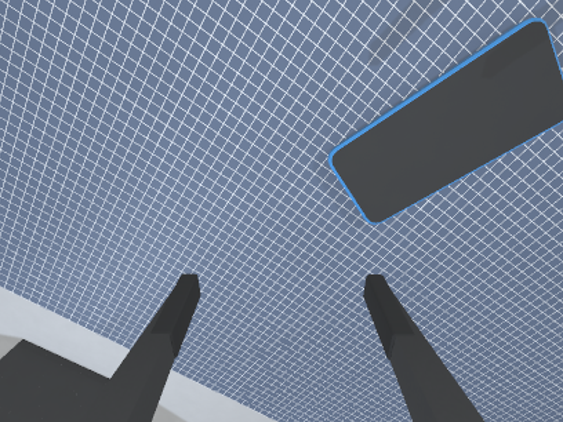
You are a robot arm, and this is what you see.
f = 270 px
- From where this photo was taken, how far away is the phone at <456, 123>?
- 179 mm
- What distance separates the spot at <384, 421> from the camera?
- 315 mm
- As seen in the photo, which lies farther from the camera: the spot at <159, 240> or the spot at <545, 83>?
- the spot at <159, 240>
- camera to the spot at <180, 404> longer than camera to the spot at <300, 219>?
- yes
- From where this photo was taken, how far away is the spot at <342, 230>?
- 222 mm
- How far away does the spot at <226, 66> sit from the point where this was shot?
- 178 mm
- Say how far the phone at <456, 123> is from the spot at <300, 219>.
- 123 mm
